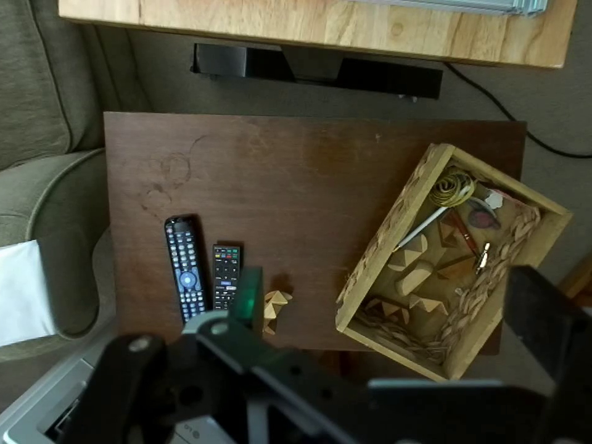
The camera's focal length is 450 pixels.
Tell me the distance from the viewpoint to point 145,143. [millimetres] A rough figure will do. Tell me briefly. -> Depth: 724 mm.
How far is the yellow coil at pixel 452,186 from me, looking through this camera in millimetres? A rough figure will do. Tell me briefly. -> 661 mm.
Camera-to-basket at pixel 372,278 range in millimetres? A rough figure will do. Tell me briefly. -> Somewhere near 649 mm.
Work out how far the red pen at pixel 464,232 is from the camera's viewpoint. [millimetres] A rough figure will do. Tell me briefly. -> That's 709 mm.
